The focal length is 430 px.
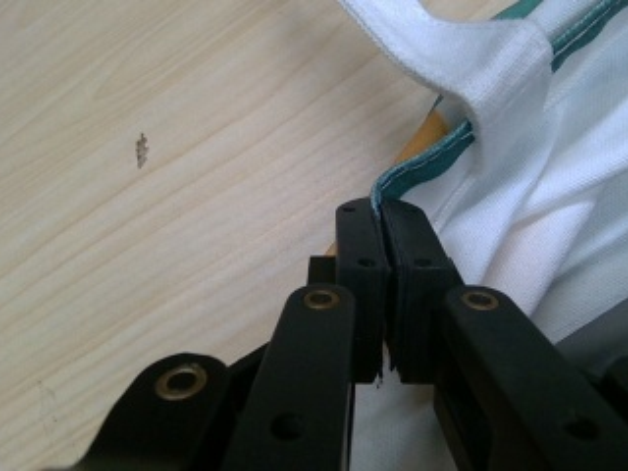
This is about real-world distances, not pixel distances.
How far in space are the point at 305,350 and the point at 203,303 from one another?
111 mm

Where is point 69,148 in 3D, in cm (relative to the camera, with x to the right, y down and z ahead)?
(-11.1, -4.0, 20.3)

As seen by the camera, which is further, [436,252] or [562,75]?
[562,75]

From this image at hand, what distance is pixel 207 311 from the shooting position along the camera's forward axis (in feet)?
0.547

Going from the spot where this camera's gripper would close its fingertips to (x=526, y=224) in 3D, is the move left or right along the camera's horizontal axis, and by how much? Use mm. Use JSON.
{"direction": "right", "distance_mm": 44}

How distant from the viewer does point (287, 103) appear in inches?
6.94

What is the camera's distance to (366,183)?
159 mm

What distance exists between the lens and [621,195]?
0.127 meters

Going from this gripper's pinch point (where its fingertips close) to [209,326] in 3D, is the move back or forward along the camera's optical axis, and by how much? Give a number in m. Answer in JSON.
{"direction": "forward", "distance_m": 0.054}

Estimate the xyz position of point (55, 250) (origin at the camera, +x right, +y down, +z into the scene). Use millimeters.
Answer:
(-111, 6, 193)

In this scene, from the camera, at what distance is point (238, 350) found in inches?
6.28

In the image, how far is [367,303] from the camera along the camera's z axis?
3.35 inches

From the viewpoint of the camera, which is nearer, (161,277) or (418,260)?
(418,260)

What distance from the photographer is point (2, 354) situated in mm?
188

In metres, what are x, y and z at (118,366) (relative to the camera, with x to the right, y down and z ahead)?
(-0.076, 0.051, 0.172)

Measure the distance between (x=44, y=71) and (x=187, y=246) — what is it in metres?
0.125

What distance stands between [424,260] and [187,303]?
112 mm

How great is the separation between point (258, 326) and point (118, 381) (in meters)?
0.061

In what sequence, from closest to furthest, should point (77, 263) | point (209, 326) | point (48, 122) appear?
point (209, 326) → point (77, 263) → point (48, 122)

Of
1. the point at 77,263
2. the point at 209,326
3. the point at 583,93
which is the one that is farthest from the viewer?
the point at 77,263

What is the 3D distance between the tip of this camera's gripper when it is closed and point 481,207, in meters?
0.034

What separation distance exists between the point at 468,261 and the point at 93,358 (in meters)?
0.149

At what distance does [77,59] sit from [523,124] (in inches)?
8.11

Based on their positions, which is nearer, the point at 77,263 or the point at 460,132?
the point at 460,132

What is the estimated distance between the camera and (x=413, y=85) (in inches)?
6.40

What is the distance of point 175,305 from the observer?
171 mm

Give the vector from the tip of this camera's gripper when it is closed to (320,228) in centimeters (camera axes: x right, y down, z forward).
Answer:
(-1.6, -0.5, 5.0)
